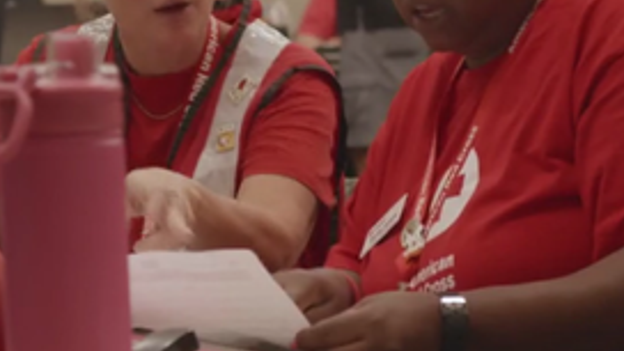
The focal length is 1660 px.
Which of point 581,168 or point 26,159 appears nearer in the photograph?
point 26,159

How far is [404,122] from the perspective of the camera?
2010 mm

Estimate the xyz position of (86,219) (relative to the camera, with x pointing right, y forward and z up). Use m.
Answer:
(-0.14, 1.04, -0.03)

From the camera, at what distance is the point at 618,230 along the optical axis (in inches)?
64.4

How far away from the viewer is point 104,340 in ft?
3.50

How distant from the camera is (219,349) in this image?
174cm

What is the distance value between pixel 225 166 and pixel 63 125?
116 cm

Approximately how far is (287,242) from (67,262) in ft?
3.40

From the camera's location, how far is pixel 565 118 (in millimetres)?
1722

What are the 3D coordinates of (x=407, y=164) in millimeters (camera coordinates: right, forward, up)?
(113, 1979, 14)

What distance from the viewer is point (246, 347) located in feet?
5.79

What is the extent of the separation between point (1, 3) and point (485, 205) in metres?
4.65

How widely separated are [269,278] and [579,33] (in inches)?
16.6

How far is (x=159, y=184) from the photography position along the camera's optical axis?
1.90m

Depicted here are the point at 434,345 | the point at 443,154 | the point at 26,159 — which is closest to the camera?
the point at 26,159

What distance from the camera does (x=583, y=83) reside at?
1699mm

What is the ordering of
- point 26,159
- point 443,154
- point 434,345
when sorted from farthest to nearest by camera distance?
point 443,154 → point 434,345 → point 26,159

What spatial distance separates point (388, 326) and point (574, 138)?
0.97 feet

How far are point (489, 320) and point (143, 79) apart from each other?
2.63 feet

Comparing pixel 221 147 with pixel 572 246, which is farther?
pixel 221 147

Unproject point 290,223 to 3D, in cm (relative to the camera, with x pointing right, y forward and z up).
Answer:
(-3, 210, -6)

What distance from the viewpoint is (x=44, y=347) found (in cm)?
106
